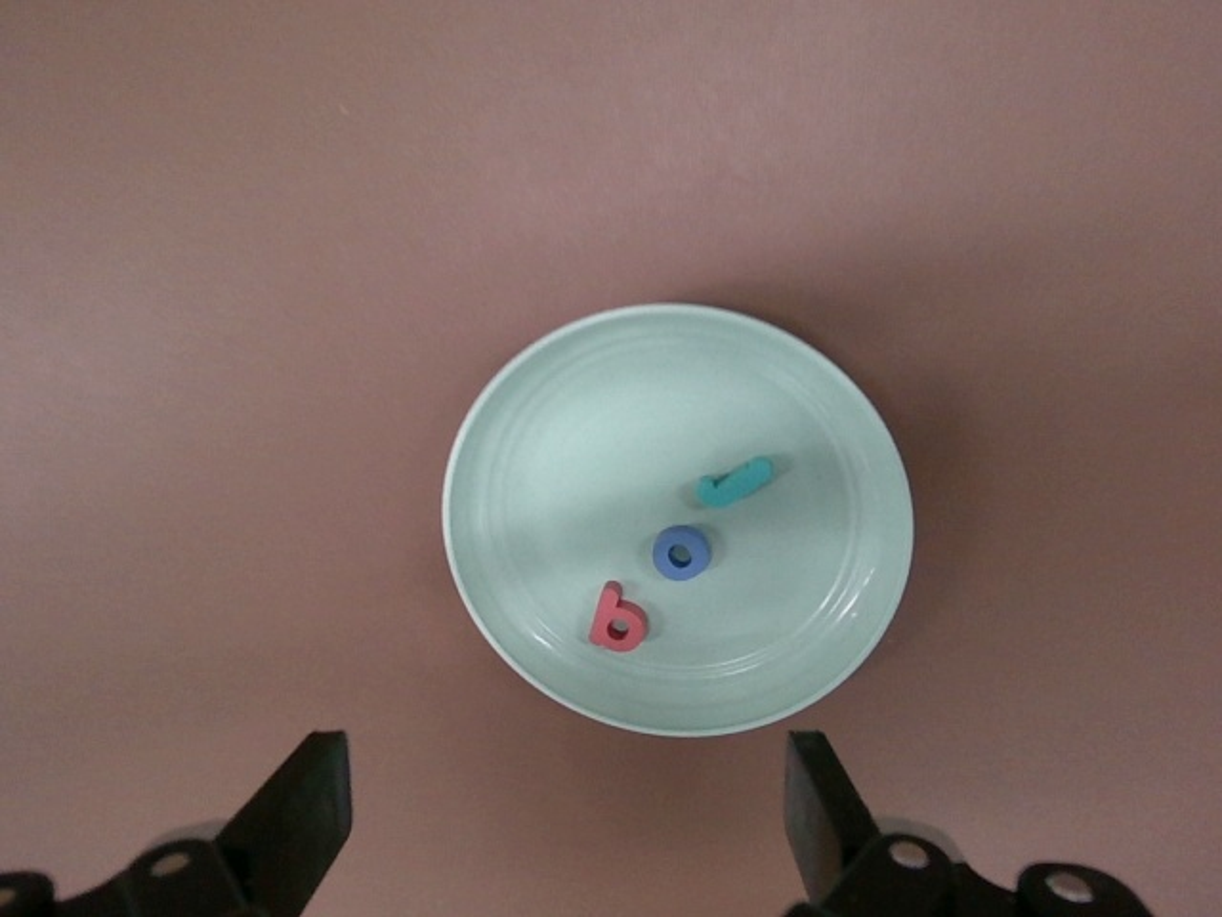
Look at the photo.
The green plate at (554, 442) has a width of 19cm.
